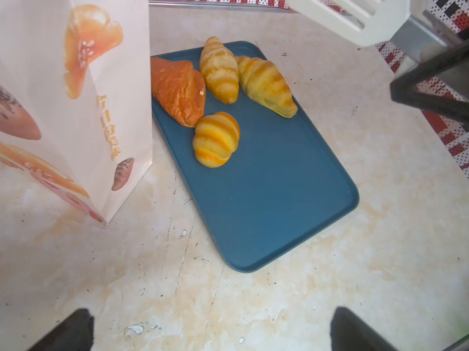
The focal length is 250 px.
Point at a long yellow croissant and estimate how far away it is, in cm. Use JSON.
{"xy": [263, 83], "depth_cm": 43.0}
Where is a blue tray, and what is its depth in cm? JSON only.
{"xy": [282, 190], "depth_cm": 39.5}
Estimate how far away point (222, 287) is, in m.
0.32
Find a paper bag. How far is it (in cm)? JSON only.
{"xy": [20, 50], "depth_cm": 10.6}
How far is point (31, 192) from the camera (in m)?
0.32
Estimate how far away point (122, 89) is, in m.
0.21
